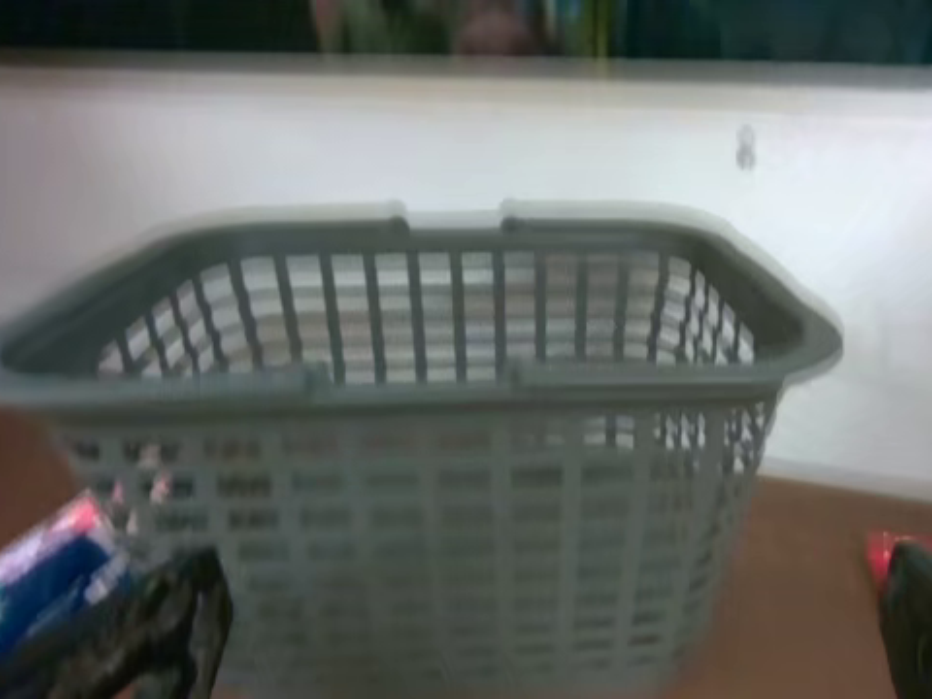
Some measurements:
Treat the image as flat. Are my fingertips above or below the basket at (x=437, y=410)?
below
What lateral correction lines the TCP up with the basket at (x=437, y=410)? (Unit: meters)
left 0.055 m
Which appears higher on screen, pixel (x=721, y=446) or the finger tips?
pixel (x=721, y=446)
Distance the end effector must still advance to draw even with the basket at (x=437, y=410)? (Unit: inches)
about 6.8 in
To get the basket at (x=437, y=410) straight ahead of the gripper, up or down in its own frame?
down
